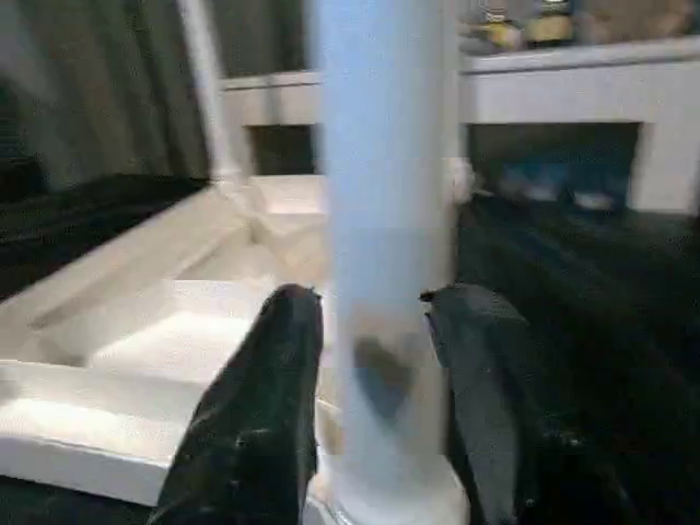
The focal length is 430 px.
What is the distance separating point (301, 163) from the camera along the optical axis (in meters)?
0.675

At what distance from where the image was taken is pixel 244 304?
0.369m

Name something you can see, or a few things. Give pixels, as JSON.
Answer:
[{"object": "leg", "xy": [383, 220]}]

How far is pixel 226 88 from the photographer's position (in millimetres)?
683

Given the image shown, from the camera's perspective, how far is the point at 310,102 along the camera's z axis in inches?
24.29
